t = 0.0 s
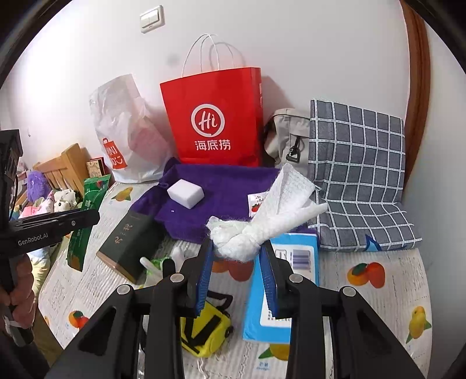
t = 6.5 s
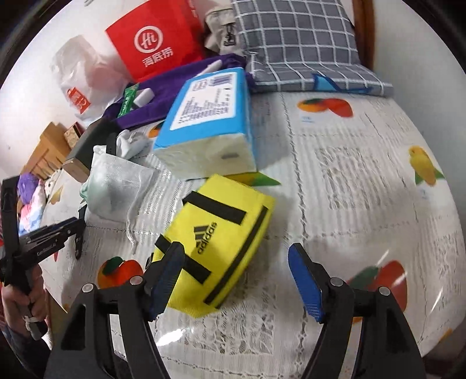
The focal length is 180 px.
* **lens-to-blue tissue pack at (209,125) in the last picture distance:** 14.3 cm
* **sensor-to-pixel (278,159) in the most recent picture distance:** 18.0 cm
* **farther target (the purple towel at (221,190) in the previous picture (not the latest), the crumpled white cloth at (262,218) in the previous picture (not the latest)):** the purple towel
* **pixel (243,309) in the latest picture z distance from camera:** 11.7 cm
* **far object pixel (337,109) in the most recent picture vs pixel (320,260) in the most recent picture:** pixel (337,109) in the most recent picture
